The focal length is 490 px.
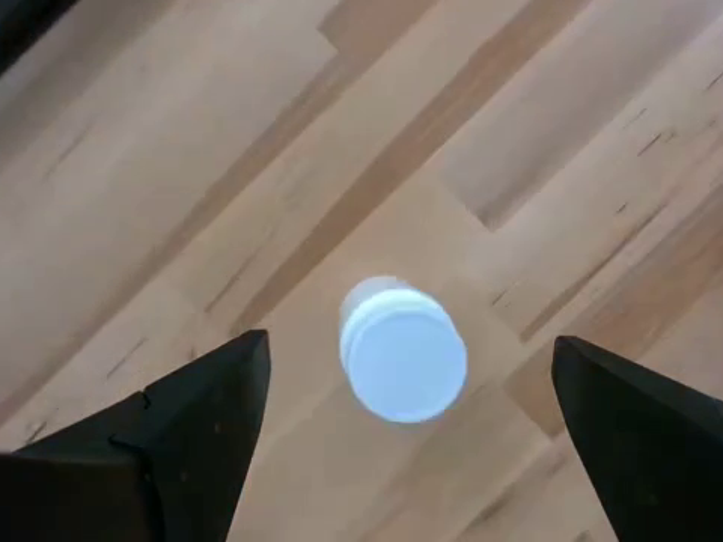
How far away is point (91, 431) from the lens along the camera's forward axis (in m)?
0.064

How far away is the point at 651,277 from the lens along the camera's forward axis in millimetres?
221

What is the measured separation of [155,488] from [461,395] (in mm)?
177

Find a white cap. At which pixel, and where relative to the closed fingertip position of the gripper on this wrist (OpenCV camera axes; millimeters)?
(404,357), offset (-1, 6, 34)

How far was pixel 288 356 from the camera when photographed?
0.214 metres

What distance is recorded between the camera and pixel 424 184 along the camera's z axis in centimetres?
21.2

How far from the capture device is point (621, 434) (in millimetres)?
81

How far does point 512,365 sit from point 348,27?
0.164 metres

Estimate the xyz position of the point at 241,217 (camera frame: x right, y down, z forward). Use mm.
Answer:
(-51, -23, 208)

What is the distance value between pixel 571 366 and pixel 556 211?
135mm

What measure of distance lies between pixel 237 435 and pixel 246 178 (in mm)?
141

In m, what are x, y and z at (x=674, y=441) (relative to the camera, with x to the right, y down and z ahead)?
(0.046, 0.025, 0.069)

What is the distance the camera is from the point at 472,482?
224mm

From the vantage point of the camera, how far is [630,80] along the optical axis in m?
0.214

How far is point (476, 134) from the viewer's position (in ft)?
0.694
